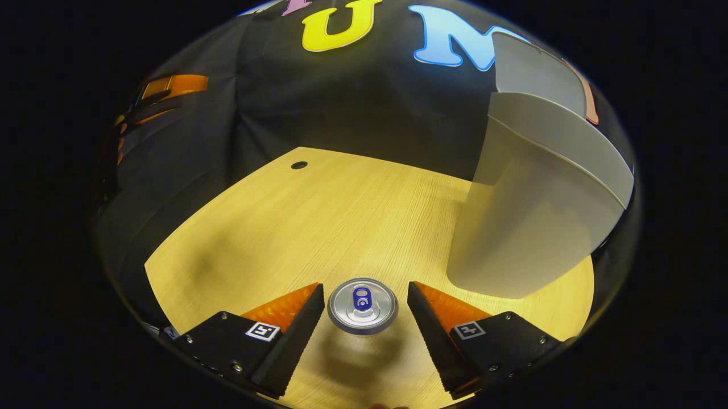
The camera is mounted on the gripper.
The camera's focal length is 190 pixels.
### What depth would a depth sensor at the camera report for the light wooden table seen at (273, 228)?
33.8 centimeters

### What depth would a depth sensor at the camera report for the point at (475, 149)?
38.3 centimeters

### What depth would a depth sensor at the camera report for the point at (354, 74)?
35.2 centimeters

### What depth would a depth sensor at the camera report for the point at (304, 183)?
45.8 centimeters

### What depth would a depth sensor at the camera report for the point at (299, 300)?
11.0 centimeters

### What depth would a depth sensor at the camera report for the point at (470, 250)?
19.1 centimeters

